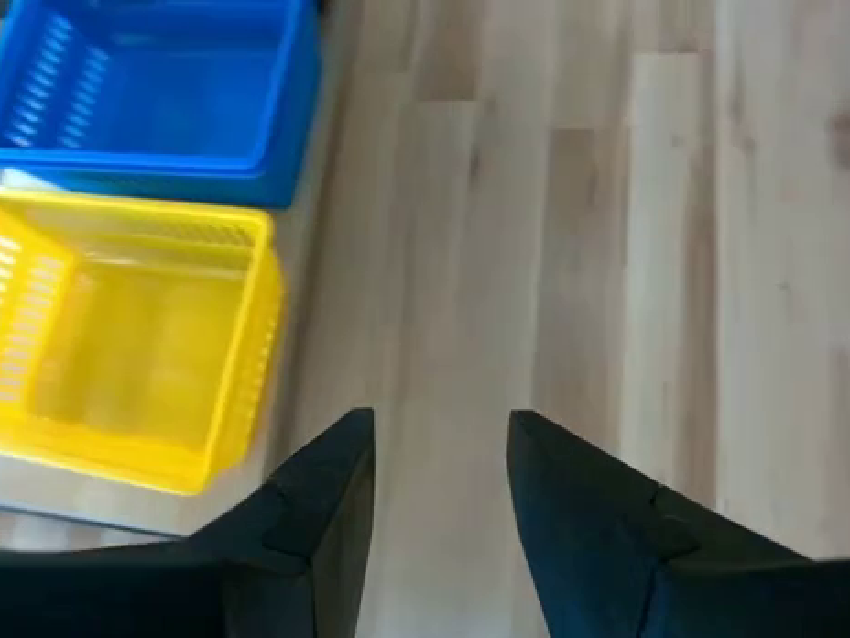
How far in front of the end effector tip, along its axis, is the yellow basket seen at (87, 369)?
189 millimeters
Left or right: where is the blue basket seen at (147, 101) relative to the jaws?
Left
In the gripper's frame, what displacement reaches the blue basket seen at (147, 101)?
Left: 158 millimeters, up: 66 millimeters, forward: 275 millimeters
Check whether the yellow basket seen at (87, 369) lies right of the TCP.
No
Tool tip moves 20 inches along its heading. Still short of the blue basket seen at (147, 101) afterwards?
No
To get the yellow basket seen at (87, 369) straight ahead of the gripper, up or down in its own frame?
Down
